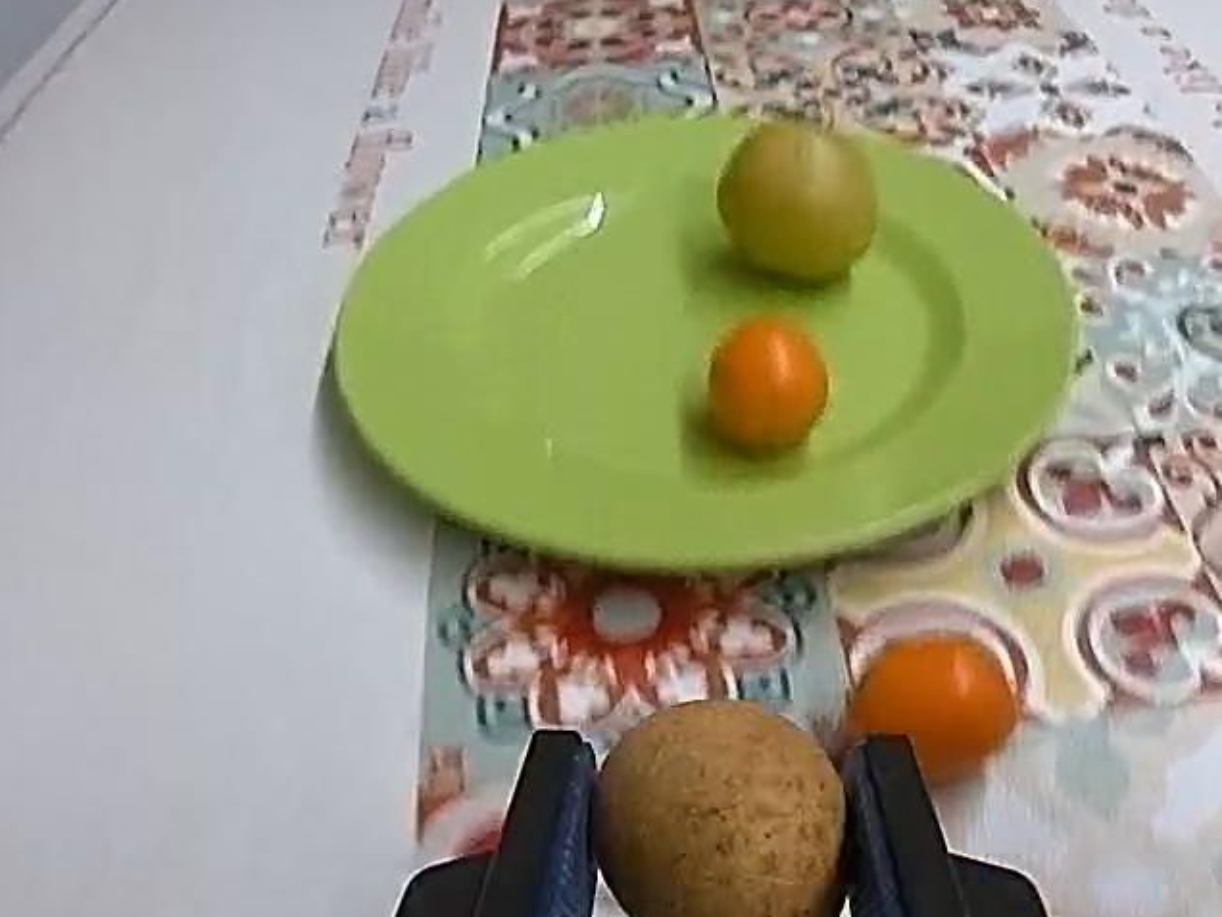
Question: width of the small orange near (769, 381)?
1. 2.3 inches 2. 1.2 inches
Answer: 2

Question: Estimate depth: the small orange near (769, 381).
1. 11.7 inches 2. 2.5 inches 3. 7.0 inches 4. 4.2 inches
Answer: 1

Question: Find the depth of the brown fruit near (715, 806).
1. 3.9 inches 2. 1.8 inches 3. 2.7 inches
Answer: 1

